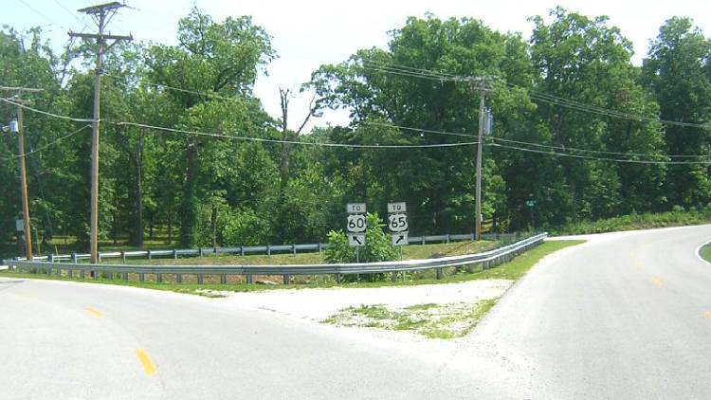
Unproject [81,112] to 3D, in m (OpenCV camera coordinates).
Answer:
(-21.73, -6.94, 49.47)

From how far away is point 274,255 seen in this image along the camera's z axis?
41.1 metres

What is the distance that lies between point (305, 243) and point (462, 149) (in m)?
15.9

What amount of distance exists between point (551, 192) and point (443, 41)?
19.2 meters

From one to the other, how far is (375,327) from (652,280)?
1112 cm

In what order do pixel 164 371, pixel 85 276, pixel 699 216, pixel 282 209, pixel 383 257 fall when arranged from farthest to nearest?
1. pixel 699 216
2. pixel 282 209
3. pixel 85 276
4. pixel 383 257
5. pixel 164 371

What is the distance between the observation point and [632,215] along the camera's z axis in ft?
201

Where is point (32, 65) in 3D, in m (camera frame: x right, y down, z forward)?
(-27.95, -11.61, 54.09)

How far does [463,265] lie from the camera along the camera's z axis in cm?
2573

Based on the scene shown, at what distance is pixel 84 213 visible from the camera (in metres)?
55.1

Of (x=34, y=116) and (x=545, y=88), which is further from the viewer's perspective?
(x=545, y=88)

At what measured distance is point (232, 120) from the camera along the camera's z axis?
4744 cm

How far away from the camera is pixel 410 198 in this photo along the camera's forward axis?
55906 mm

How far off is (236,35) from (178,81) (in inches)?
267

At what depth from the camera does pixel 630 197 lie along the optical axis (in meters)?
71.0

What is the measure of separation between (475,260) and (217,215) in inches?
1440

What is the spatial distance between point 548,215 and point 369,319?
2106 inches

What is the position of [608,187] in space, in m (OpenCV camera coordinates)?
(27.90, -1.41, 69.00)

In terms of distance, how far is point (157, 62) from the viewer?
47.7 m

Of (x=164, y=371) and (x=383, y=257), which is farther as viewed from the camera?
(x=383, y=257)

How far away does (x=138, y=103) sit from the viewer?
52.1m

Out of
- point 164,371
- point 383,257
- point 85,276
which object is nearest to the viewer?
point 164,371
